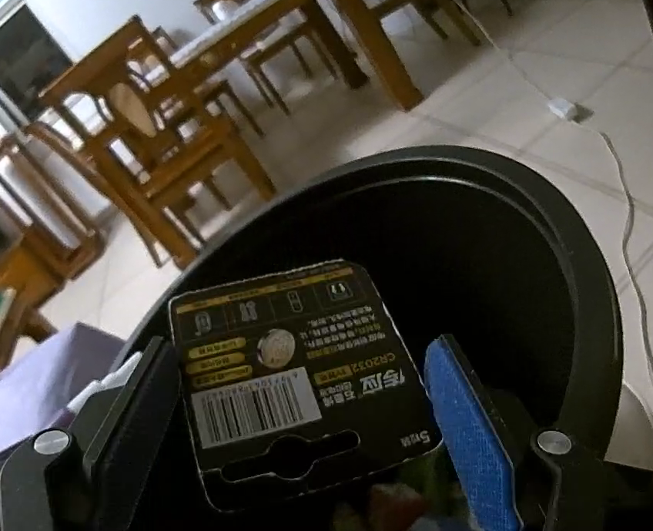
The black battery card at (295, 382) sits 4.5 in from the camera.
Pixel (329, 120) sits 97.4 in from the camera.
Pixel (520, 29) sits 80.4 in from the camera.
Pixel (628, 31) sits 60.4 in from the camera.
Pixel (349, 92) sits 102.4 in from the camera.
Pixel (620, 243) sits 38.2 in from the camera.
